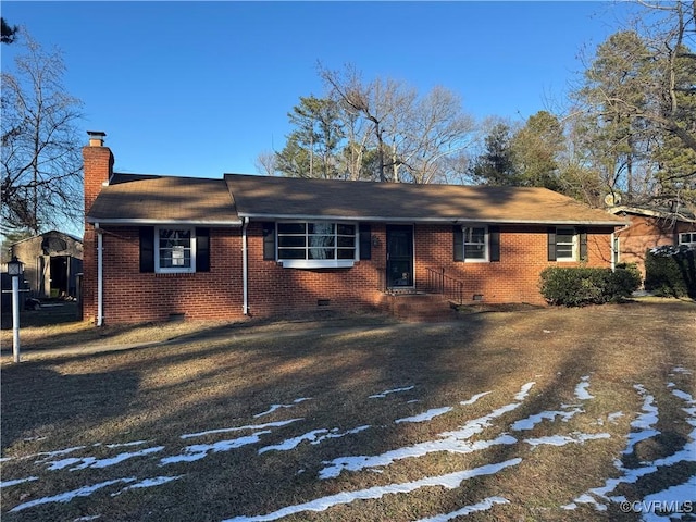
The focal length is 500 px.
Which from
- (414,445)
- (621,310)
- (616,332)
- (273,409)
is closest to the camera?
(414,445)

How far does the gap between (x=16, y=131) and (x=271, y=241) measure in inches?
376

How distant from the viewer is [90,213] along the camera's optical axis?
1172 cm

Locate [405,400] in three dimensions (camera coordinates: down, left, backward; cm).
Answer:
(147, -60, -525)

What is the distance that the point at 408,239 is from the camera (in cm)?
1446

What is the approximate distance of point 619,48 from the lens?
12008mm

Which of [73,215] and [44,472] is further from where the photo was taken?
[73,215]

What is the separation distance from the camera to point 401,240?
14406 mm

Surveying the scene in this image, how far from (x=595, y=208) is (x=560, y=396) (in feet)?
44.7

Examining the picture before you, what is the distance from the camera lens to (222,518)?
9.62 ft

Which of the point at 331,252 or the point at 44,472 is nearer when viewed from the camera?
the point at 44,472

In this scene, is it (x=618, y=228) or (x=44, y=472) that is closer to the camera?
(x=44, y=472)

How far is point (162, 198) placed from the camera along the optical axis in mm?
13586

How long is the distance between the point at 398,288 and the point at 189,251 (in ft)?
18.8

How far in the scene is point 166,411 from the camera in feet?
16.4

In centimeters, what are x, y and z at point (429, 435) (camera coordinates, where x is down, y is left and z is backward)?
(148, -69, -422)

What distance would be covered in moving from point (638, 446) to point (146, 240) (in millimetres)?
11203

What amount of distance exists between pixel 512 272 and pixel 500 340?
6845 mm

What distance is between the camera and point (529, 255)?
50.6ft

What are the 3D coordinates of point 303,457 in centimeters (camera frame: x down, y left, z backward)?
(149, 33, -378)

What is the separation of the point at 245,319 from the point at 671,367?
918 cm

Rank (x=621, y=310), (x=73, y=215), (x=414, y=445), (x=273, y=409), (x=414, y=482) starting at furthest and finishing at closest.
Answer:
(x=73, y=215), (x=621, y=310), (x=273, y=409), (x=414, y=445), (x=414, y=482)

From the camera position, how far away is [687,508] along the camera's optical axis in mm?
3070
